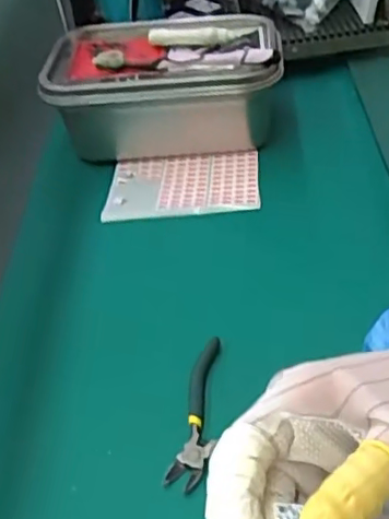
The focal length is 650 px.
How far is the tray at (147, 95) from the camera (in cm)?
70.5
